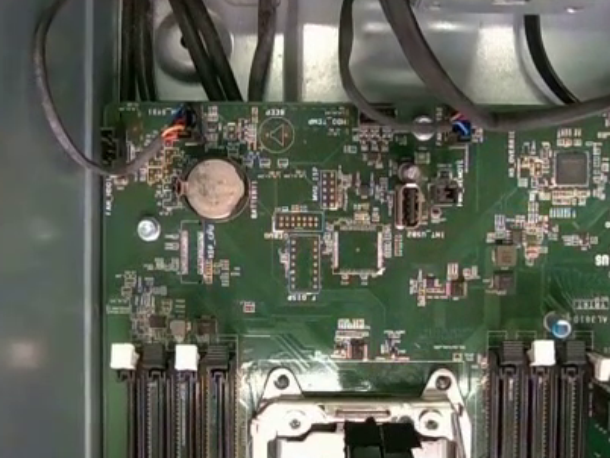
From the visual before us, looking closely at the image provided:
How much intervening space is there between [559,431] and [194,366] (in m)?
0.13

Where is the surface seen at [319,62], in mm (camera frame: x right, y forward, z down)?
(5, 220, -61)

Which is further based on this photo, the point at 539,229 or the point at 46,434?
the point at 539,229

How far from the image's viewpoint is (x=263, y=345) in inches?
8.31

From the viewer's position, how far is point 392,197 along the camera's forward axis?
0.21 meters

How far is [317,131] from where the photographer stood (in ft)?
0.68

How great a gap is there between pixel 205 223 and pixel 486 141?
101 mm

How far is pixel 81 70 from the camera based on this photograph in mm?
199

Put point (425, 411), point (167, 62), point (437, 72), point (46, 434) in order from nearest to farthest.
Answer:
point (437, 72) → point (46, 434) → point (425, 411) → point (167, 62)

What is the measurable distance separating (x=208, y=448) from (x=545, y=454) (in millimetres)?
117

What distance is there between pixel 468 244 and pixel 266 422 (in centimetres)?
9.3

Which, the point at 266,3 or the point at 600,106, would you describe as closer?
the point at 600,106

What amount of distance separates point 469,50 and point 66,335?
170 millimetres

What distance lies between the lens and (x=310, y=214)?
0.21m

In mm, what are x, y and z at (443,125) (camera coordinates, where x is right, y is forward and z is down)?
(42, 179, -32)

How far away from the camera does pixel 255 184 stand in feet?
0.69

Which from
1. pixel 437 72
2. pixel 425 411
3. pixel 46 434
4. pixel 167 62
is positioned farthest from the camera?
pixel 167 62

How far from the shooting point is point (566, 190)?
0.666 feet

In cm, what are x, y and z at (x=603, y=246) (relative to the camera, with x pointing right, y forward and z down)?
(10.4, 20.3, 0.6)

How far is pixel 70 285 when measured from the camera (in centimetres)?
19.6

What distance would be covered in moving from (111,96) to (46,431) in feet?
0.37

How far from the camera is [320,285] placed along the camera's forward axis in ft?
0.69

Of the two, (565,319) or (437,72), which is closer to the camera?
(437,72)
